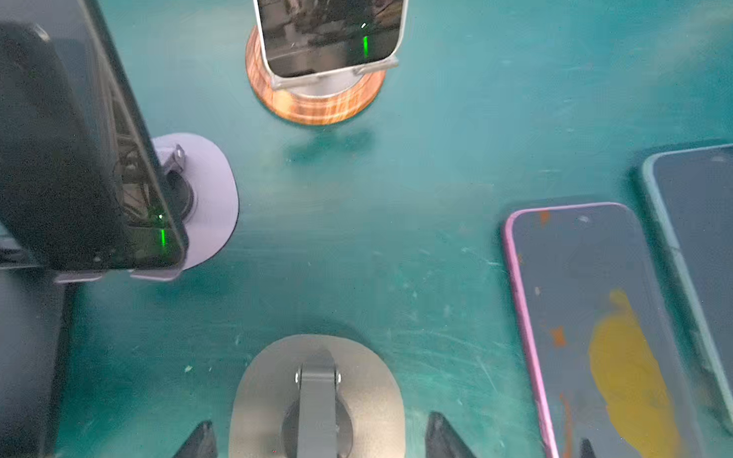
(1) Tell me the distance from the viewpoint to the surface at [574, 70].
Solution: approximately 25.4 centimeters
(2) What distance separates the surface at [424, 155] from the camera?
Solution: approximately 22.0 centimeters
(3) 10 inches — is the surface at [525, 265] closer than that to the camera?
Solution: yep
